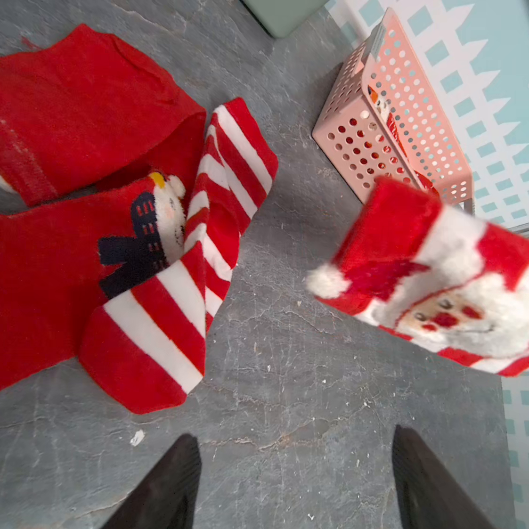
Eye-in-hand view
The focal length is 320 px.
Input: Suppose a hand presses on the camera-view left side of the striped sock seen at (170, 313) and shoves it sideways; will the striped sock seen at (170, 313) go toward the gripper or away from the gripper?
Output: toward the gripper
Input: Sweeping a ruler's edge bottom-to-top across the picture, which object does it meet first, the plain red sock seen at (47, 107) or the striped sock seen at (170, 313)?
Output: the striped sock
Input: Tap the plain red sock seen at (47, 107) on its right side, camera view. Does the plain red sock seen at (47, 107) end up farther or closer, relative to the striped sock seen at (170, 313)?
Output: farther
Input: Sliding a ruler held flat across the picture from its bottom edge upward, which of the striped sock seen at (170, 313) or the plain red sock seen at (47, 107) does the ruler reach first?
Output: the striped sock
